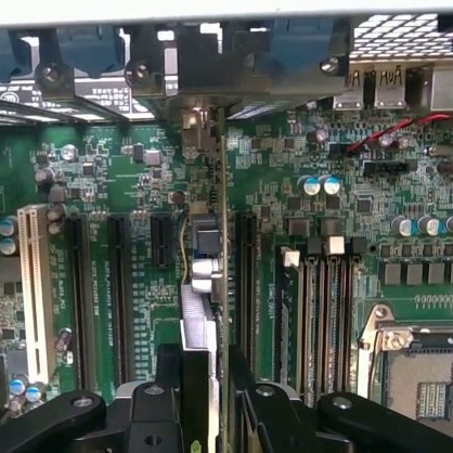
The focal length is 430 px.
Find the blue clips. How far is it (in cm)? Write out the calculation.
Pixel: (87, 47)
Edge pixels: (60, 52), (123, 50)
Apparent size = √((123 − 60)² + (52 − 50)²) = 63 px
Real size ≈ 1.2 cm
Distance from the camera = focal length × real size / apparent size = 430 × 1.2 / 63 = 8.2 cm
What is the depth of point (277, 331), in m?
0.213
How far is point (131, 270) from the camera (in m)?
0.212
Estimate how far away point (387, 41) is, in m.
0.136
